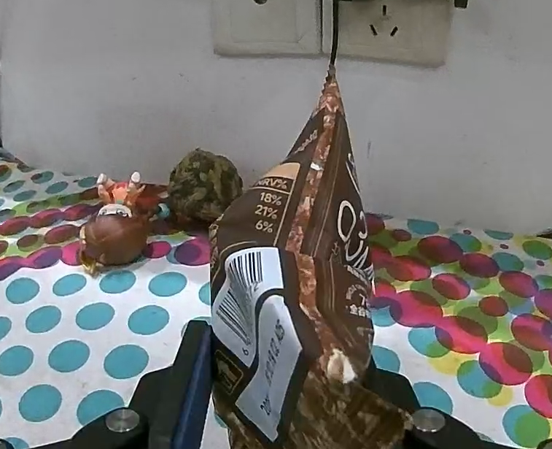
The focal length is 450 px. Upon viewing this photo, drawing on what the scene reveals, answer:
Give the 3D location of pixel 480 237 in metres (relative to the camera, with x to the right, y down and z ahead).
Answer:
(0.147, 0.010, 0.301)

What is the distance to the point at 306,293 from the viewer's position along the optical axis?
0.087 metres

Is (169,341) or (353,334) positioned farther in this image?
(169,341)

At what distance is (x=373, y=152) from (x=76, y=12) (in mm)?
287

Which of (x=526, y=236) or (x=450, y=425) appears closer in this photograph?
(x=450, y=425)

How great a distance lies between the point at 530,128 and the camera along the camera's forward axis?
0.886 ft

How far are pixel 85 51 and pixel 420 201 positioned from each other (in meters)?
0.316

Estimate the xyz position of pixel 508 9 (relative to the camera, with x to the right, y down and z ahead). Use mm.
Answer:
(150, -138, 237)

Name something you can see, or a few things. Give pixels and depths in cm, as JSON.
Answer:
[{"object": "polka-dot cloth", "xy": [19, 331], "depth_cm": 23.3}, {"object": "dark round ball", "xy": [204, 177], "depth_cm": 30.7}, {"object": "brown snack bag", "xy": [311, 250], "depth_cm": 9.7}]

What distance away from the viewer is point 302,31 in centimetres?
28.8

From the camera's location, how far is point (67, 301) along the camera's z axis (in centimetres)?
25.7

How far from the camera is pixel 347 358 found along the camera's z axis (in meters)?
0.074

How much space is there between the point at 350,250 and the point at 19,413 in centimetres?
18.4

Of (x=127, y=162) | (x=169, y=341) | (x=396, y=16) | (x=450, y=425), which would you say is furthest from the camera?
(x=127, y=162)

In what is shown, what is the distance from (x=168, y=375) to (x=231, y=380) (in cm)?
1.6

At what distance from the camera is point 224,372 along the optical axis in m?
0.104

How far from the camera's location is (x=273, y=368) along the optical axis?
8.5 cm

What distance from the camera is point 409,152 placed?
1.020 feet
